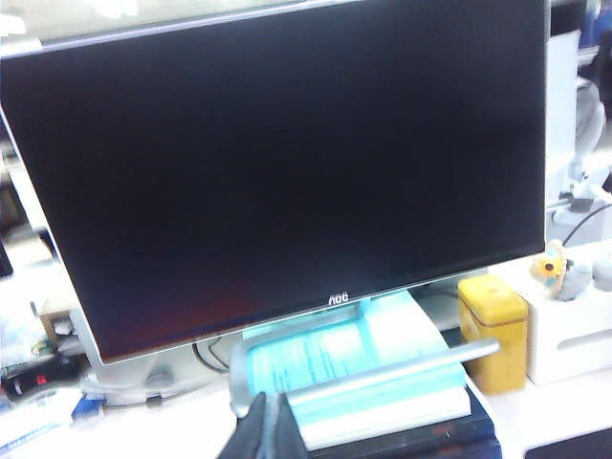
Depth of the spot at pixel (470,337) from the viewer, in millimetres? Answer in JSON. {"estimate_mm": 576}
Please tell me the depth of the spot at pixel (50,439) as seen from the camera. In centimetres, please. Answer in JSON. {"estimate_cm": 61.7}
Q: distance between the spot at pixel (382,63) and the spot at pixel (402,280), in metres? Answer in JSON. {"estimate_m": 0.246}
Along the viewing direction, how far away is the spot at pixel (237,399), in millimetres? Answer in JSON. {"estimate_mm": 498}
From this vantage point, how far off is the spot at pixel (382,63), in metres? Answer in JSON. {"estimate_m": 0.432}
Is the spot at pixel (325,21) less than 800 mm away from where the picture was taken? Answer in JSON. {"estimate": true}
